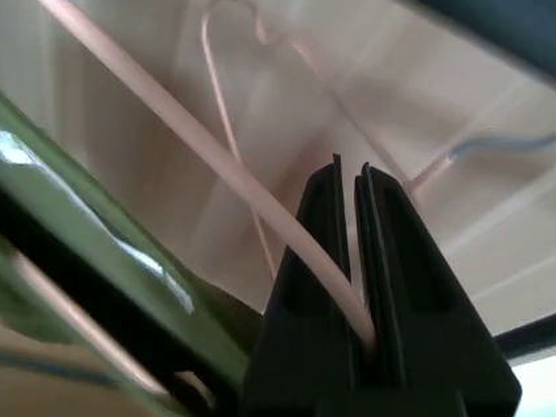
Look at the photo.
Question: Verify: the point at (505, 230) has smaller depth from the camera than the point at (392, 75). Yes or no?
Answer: No

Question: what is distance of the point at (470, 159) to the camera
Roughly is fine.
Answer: 52 cm

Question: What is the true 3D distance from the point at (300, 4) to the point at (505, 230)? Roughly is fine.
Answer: 48 cm

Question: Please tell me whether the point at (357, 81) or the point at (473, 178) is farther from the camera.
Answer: The point at (473, 178)

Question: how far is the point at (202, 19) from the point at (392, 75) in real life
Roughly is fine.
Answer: 20 cm

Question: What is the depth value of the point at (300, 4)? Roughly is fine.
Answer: 38 cm

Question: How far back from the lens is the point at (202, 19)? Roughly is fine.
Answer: 42 cm

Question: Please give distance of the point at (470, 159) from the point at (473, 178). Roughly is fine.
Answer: 4 cm

